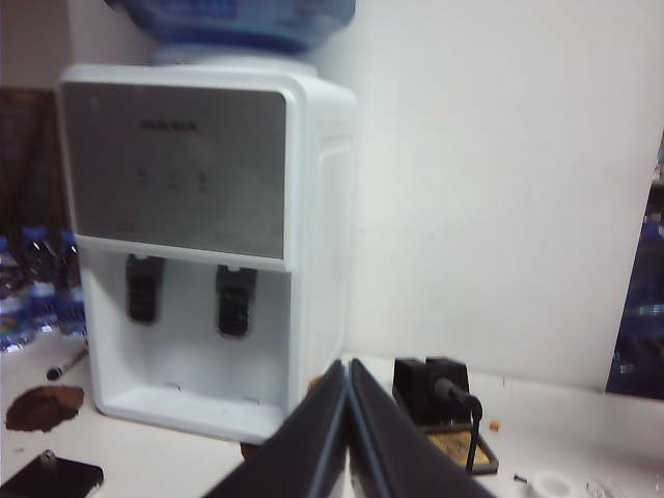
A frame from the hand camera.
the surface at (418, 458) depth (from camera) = 0.06 m
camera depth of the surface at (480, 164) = 0.60 m
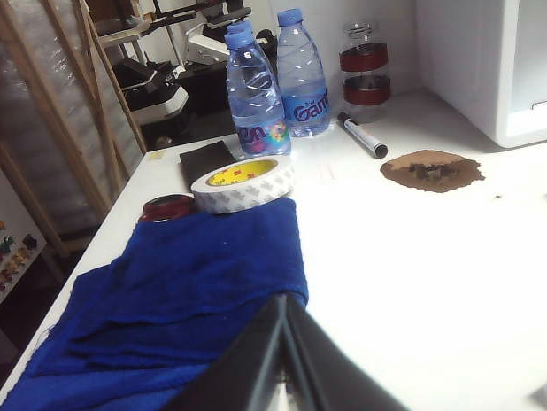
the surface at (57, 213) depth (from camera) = 1.93 m
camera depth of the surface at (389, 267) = 0.32 m
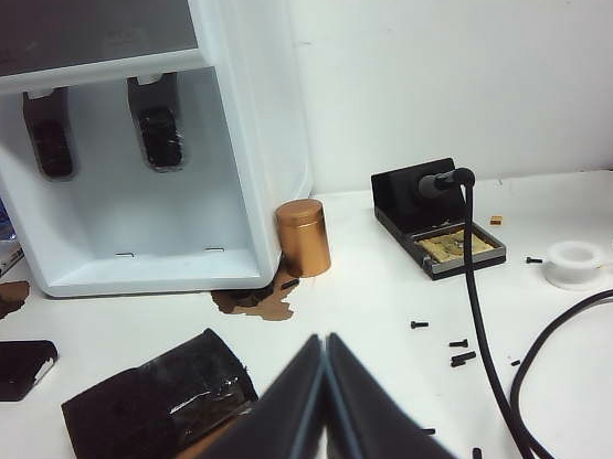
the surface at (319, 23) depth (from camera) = 0.63 m
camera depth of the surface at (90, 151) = 0.52 m
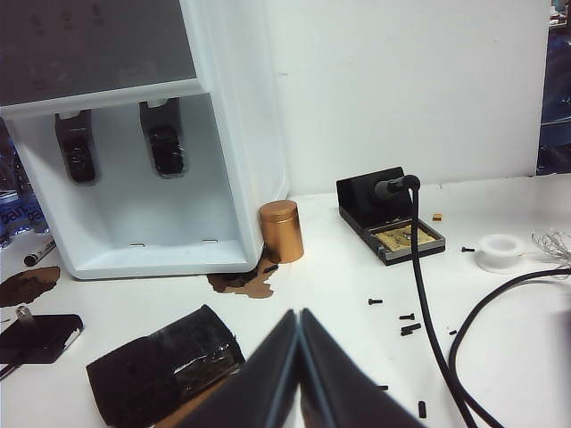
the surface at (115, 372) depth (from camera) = 0.30 m
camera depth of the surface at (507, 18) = 0.57 m
